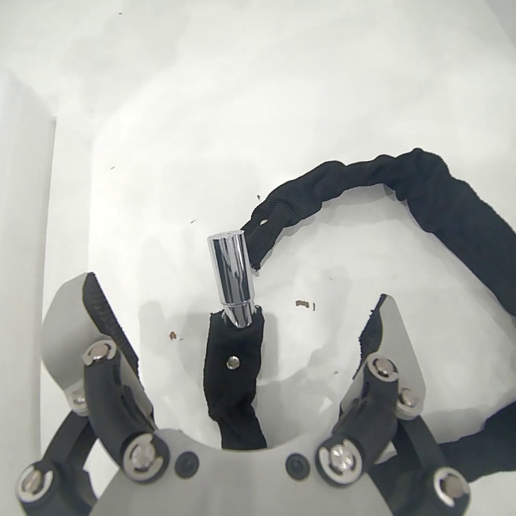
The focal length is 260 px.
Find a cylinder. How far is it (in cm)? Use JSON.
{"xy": [228, 249], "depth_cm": 12.1}
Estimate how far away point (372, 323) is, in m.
0.105
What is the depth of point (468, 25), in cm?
19.4
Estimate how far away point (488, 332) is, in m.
0.147
